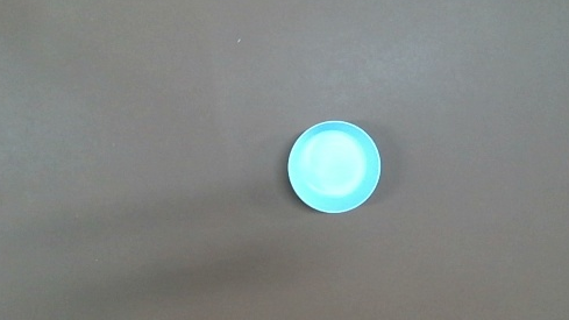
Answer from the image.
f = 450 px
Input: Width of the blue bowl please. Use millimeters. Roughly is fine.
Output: 125mm
